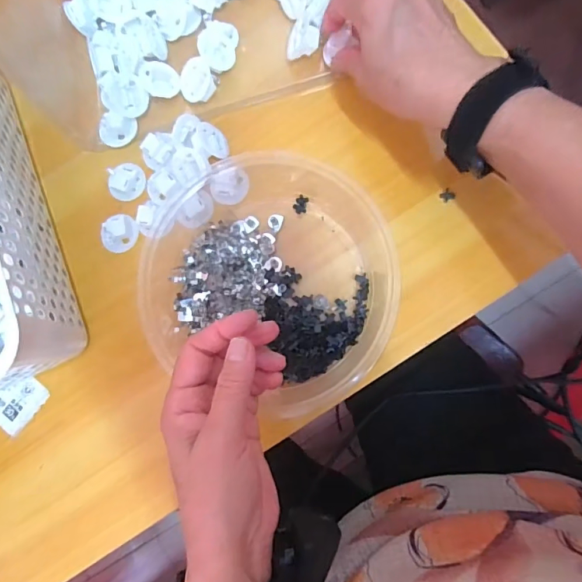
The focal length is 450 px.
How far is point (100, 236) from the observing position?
0.380 m

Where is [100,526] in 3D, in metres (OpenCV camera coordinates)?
(-0.154, 0.191, 0.357)

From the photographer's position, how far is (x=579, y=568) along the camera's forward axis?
0.226m

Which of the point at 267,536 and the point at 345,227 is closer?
the point at 267,536

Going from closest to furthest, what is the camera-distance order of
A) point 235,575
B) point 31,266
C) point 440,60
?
point 235,575 → point 440,60 → point 31,266

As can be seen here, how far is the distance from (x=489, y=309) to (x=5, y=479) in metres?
0.778

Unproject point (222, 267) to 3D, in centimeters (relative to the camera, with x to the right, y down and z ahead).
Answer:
(-5.5, -1.8, 36.3)

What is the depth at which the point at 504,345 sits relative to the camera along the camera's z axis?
0.802 meters

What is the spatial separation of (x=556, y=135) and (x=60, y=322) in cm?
33.7

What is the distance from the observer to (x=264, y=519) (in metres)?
0.250

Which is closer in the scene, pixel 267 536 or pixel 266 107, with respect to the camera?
pixel 267 536

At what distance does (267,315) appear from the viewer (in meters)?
0.355

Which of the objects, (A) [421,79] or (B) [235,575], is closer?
(B) [235,575]

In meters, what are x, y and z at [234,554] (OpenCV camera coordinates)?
(-0.030, 0.137, 0.231)

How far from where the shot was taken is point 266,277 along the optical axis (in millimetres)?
362

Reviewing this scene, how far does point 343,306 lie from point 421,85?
0.160 m

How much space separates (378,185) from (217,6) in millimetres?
208

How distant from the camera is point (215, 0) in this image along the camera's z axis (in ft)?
1.292

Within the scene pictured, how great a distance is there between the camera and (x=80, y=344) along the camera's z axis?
0.356m

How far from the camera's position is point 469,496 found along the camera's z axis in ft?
1.168

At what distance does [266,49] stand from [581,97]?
85.0 centimetres

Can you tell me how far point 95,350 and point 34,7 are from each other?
11.44 inches

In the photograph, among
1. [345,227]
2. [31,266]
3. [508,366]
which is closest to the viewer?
[31,266]
